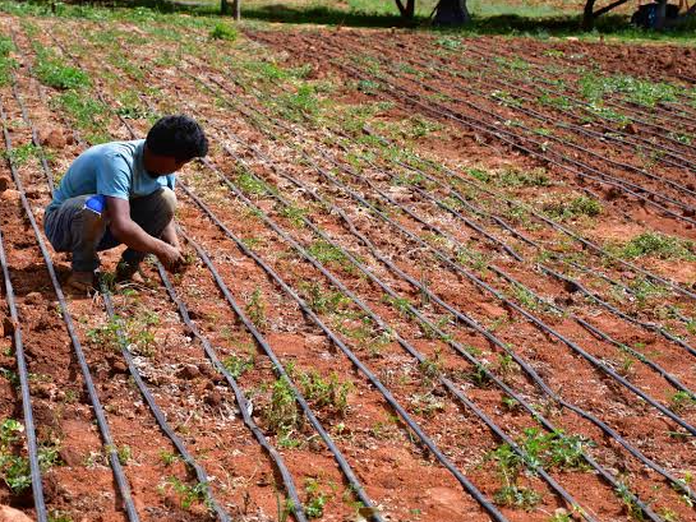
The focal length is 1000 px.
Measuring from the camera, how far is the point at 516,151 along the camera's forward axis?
8.75 m

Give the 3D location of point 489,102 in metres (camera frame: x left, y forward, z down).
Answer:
(-1.53, 10.77, -1.71)

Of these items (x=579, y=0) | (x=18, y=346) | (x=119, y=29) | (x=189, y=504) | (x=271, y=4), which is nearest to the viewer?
(x=189, y=504)

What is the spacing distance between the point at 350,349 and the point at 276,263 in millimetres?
1162

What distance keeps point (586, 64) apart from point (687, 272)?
8630 mm

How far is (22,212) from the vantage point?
595 centimetres

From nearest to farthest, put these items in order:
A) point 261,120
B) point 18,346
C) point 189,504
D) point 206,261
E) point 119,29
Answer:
point 189,504 < point 18,346 < point 206,261 < point 261,120 < point 119,29

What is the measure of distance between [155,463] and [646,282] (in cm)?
337

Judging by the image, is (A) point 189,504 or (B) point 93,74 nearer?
(A) point 189,504

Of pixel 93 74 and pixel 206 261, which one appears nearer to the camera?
pixel 206 261

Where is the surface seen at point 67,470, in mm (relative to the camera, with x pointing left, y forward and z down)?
(963, 3418, 718)

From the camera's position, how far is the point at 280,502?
11.1 feet

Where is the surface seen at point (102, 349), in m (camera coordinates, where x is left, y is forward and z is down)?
(1.06, 4.31, 0.38)

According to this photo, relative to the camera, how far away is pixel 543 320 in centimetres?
520

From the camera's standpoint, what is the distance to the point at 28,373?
403cm

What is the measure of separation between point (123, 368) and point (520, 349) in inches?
74.1

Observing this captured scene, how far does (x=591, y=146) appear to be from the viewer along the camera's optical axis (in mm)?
9110

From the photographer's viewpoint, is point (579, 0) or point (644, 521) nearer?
point (644, 521)

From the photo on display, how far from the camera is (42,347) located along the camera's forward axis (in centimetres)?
424

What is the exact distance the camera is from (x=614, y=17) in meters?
24.7

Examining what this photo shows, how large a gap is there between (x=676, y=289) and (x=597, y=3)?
25.1 meters

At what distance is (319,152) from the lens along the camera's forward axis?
26.8 feet

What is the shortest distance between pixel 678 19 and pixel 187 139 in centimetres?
1990
